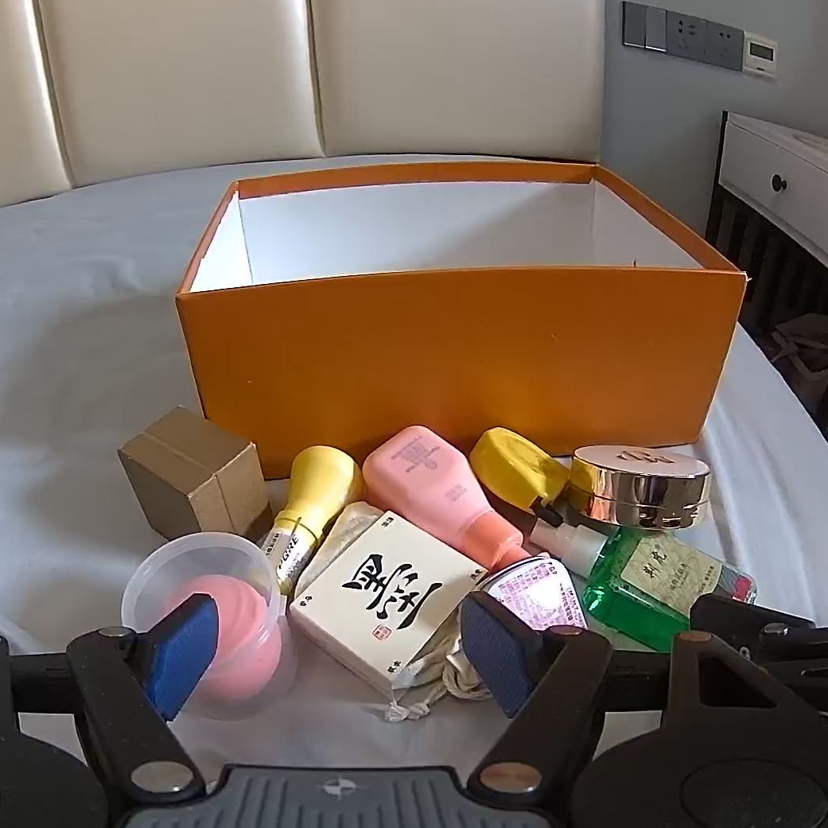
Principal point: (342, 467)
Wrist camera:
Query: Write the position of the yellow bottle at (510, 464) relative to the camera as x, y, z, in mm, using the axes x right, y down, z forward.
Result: (85, 2, 284)
